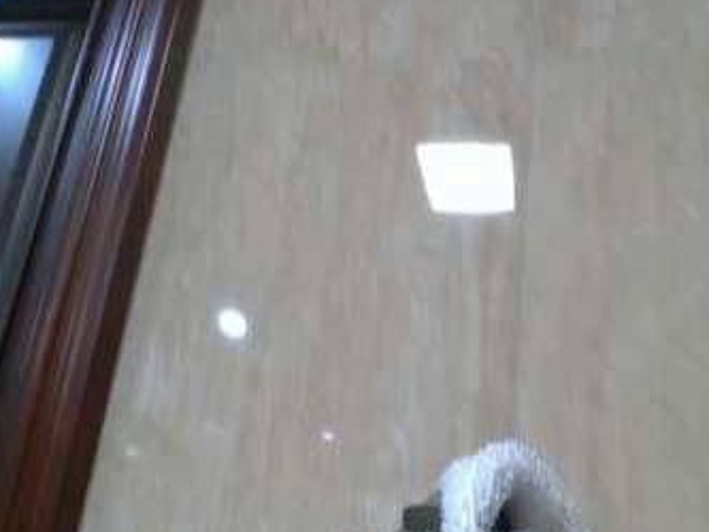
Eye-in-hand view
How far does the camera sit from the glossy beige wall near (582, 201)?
415 millimeters
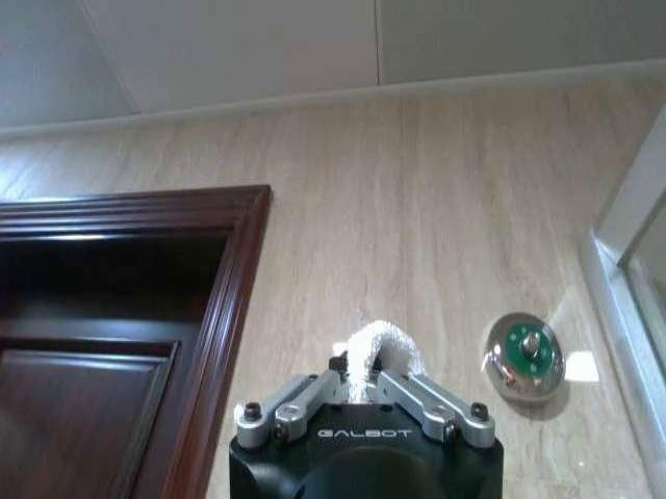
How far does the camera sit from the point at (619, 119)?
605 millimeters
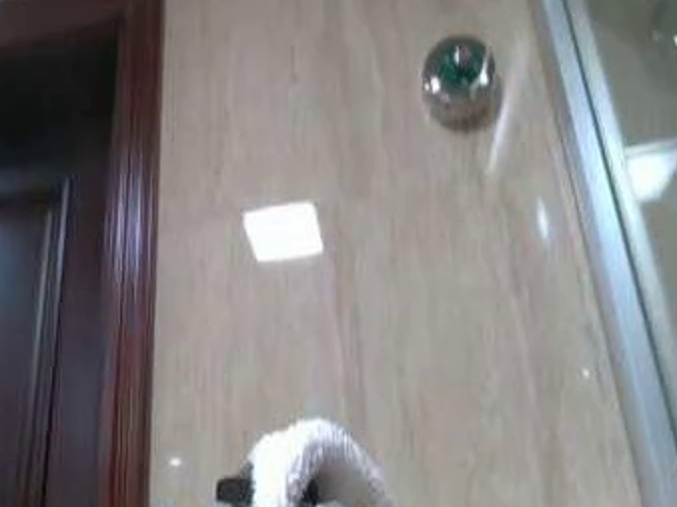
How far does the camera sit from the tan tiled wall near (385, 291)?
784 millimeters
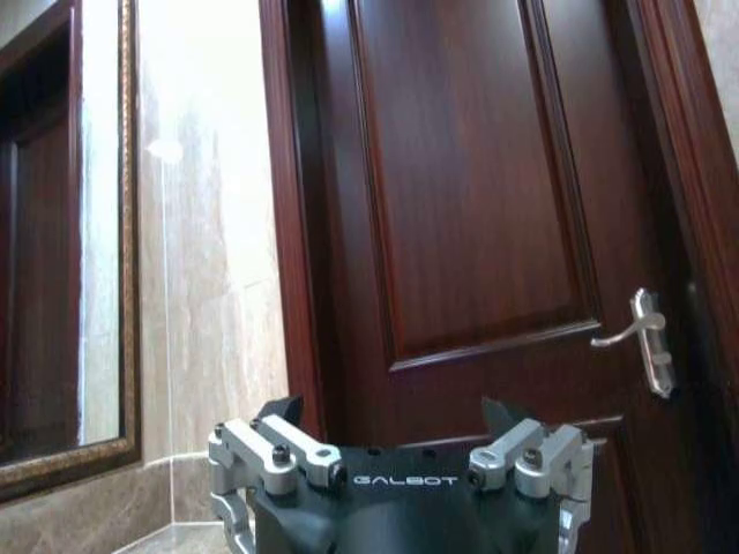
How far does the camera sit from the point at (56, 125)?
1520 millimeters
